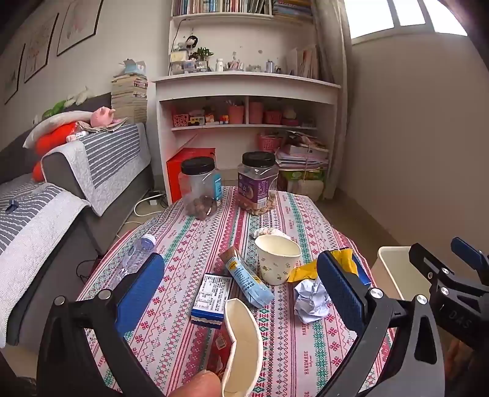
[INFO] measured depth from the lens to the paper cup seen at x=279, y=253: 32.3 centimeters
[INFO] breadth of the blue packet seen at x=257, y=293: 3.3 centimeters
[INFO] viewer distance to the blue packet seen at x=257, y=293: 26.6 centimeters
